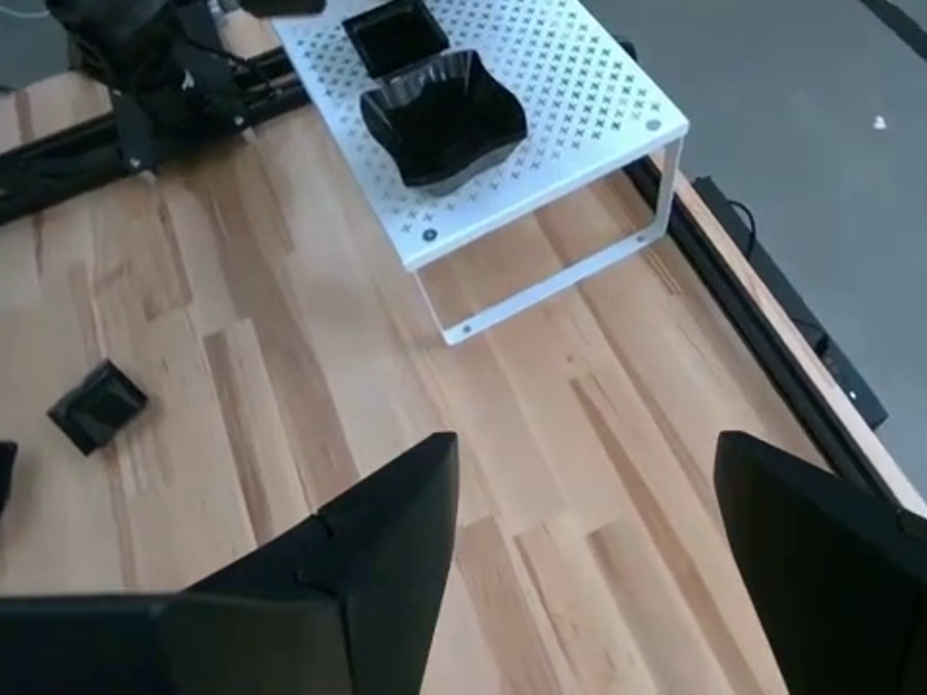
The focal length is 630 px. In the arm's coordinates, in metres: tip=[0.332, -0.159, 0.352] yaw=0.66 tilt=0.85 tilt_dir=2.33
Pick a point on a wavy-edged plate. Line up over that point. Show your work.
Wavy-edged plate: at (445, 112)
Going straight down, the gripper lands at: (610, 619)
Error right in the image ≈ -0.095 m
Error up in the image ≈ 0.308 m
Image right, in the arm's axes = (cos(yaw), sin(yaw)) = (cos(0.66), sin(0.66)) = (0.790, 0.613)
Image up, in the arm's axes = (-sin(yaw), cos(yaw)) = (-0.613, 0.790)
Move = error right × image right + error up × image up = -0.095 × (0.790, 0.613) + 0.308 × (-0.613, 0.790) = (-0.264, 0.185) m
New position = tip + move = (0.332, -0.159) + (-0.264, 0.185) = (0.068, 0.026) m
Length of the move = √((-0.264)² + 0.185²) = 0.322 m
Lined up before moving (within 0.02 m)? 0.322 ≥ 0.02, so no
